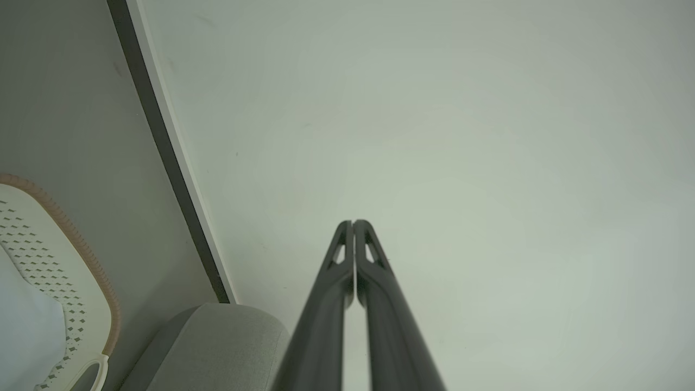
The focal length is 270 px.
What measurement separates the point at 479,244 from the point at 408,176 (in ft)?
1.050

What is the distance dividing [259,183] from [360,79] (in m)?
0.362

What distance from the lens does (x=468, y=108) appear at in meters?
0.581

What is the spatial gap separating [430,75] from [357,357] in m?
1.063

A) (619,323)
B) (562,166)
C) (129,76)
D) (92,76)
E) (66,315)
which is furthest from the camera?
(619,323)

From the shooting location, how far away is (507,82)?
548mm

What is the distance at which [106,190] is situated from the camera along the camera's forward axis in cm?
51.8

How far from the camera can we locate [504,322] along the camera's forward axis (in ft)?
3.181

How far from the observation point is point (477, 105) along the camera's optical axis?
0.576 metres

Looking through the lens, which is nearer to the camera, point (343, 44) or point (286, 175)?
point (343, 44)

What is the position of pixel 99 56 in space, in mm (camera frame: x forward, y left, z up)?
(484, 484, 293)

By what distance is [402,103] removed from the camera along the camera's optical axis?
1.900 feet

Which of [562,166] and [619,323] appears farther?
[619,323]

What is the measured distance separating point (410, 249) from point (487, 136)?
0.374 meters

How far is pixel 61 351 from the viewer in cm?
35.6

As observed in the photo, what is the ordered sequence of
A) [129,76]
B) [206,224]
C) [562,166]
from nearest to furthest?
1. [129,76]
2. [562,166]
3. [206,224]

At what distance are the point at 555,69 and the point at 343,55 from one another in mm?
439

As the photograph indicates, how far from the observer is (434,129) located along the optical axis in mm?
607

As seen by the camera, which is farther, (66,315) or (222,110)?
(222,110)

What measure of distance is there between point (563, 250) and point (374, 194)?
597 millimetres

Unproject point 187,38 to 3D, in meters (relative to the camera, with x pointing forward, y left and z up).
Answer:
(0.521, 0.328, 0.344)

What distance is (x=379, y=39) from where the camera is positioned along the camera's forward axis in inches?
20.26

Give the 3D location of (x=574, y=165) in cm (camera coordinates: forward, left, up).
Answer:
(63.5, -55.6, 10.4)
